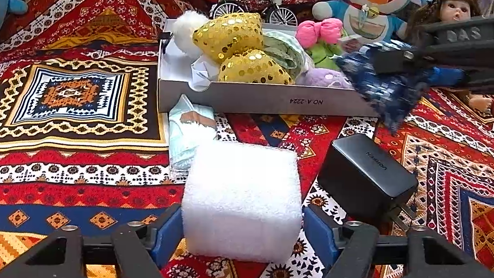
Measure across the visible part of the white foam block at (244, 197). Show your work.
Physical size ≈ 5.9 cm
Edges: (232, 259), (255, 144)
Apparent size = sqrt((255 - 232)^2 + (259 - 144)^2) = 117 px
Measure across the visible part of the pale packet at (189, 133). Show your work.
Physical size ≈ 3.9 cm
Edges: (169, 133), (216, 133)
Apparent size = 216 - 169 = 47 px
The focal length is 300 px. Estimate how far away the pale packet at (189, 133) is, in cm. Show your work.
Distance from the camera = focal length * physical size / apparent size = 300 * 3.9 / 47 = 24.9 cm
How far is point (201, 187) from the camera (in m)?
0.130
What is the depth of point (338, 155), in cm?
21.2
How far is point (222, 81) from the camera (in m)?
0.300
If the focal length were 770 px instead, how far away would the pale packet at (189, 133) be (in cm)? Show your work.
Distance from the camera = focal length * physical size / apparent size = 770 * 3.9 / 47 = 63.9 cm
